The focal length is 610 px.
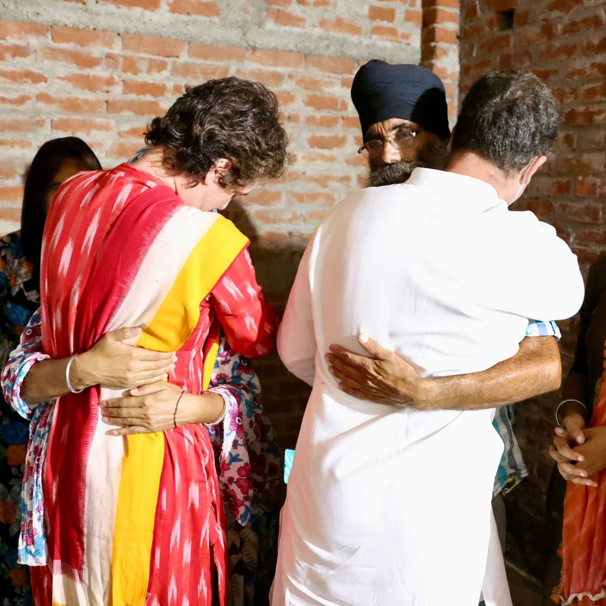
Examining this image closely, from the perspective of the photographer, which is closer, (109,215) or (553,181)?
(109,215)

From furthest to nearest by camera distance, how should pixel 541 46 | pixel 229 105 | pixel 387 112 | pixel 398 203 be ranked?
pixel 541 46 → pixel 387 112 → pixel 229 105 → pixel 398 203

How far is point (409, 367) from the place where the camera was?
4.22ft

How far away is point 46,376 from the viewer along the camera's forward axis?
1.46 m

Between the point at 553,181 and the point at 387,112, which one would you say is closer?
the point at 387,112

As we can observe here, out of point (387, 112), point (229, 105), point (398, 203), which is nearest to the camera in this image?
point (398, 203)

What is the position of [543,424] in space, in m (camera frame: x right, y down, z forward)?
(1.02, 0.51, 2.57)

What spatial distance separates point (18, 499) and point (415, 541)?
136cm

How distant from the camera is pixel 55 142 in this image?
2092mm

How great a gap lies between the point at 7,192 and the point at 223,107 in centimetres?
114

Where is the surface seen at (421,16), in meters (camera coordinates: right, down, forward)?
(0.55, -1.33, 2.82)

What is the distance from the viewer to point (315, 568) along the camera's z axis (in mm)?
1401

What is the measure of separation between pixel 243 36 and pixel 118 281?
1.52 metres

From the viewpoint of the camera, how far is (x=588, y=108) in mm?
2221

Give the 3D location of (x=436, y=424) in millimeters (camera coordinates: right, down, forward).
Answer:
(297, 269, 1348)

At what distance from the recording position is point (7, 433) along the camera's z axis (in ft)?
6.48

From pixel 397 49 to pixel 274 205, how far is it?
0.94 metres

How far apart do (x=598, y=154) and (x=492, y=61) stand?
0.75 m

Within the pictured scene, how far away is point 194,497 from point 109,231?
70 centimetres

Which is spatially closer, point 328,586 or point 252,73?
point 328,586

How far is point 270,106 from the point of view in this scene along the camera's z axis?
1.59 m

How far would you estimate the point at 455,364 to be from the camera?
1302 mm

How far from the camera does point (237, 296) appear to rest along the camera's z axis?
147cm
